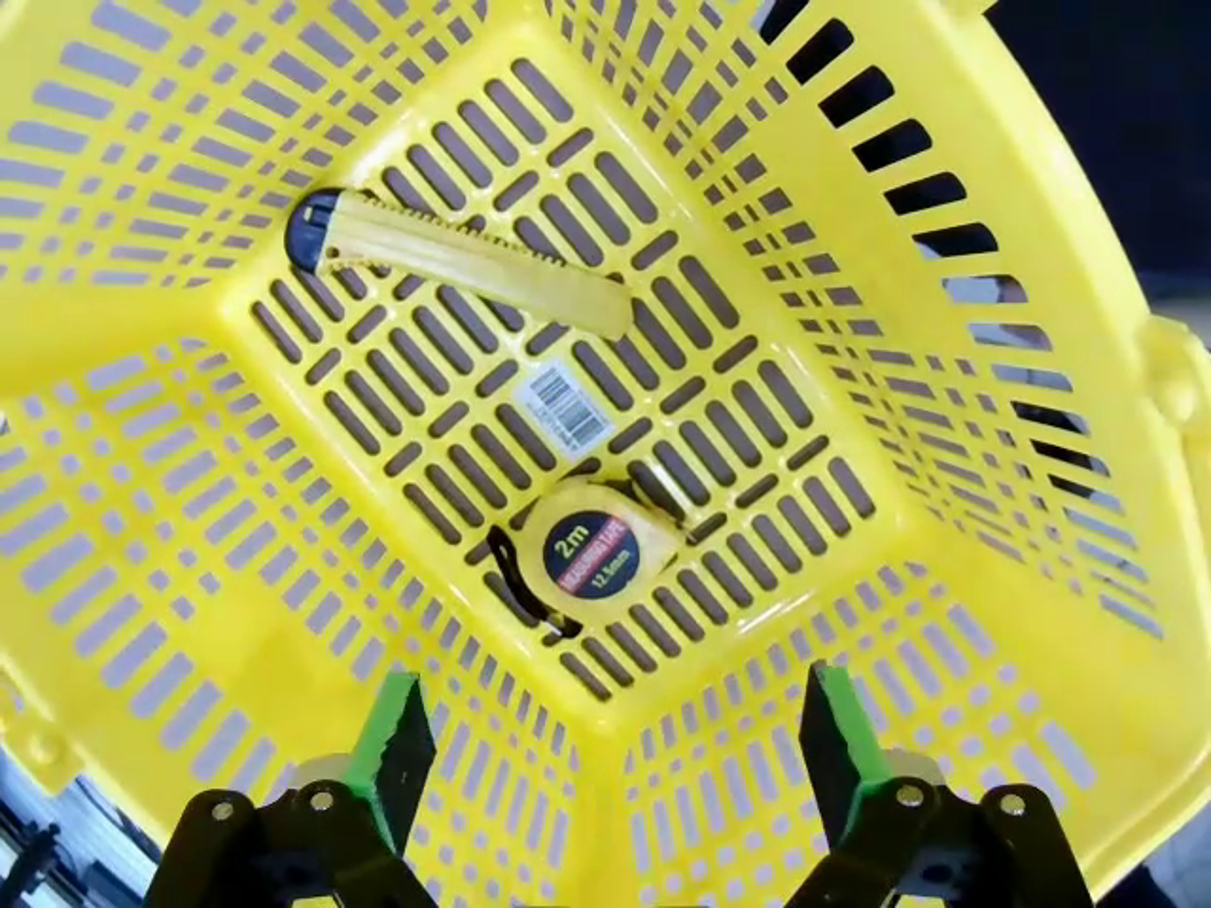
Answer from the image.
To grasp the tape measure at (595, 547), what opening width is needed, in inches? Approximately 2.3 inches.
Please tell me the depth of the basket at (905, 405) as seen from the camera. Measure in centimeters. It's about 21.8 centimeters away.
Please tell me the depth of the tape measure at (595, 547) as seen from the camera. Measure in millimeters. Depth: 278 millimeters.
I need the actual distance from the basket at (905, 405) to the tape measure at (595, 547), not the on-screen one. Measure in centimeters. About 13.4 centimeters, straight-line.
